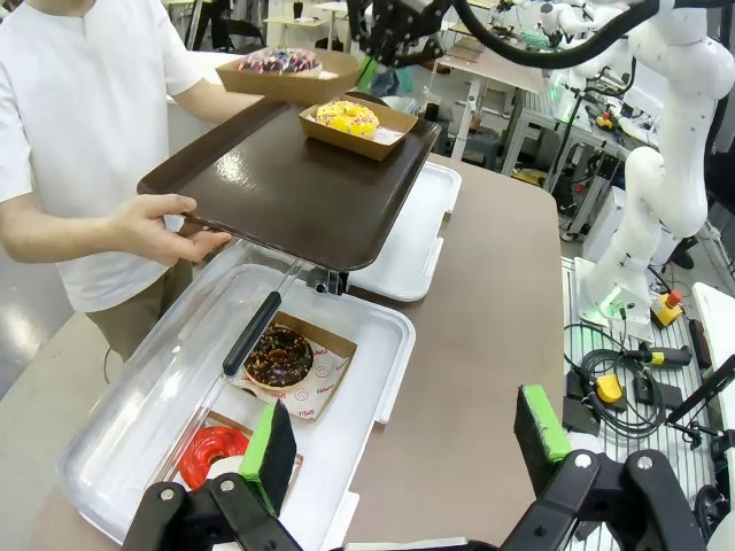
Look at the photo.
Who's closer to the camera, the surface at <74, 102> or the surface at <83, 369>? The surface at <74, 102>
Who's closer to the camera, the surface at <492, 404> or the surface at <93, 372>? The surface at <492, 404>
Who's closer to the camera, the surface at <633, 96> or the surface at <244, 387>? The surface at <244, 387>
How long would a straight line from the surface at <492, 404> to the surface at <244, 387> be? Approx. 12.6 inches
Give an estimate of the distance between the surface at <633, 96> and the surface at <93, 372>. Approx. 108.9 inches
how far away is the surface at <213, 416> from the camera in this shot Approx. 17.6 inches
